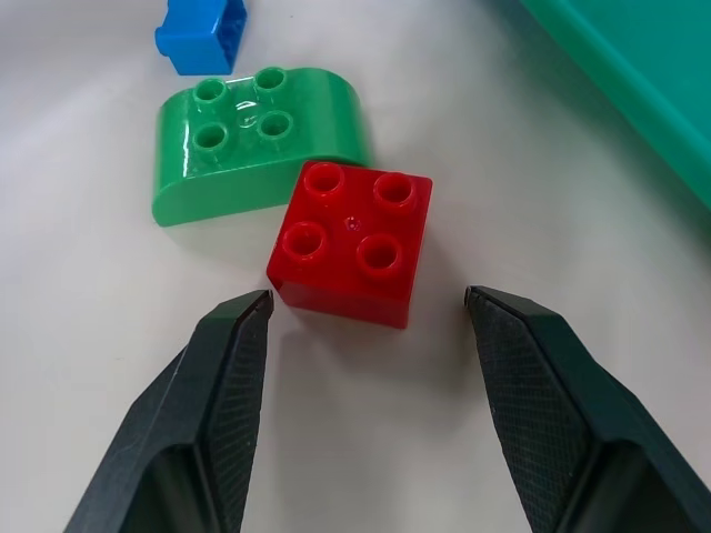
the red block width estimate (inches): 1.2
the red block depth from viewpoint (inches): 3.7
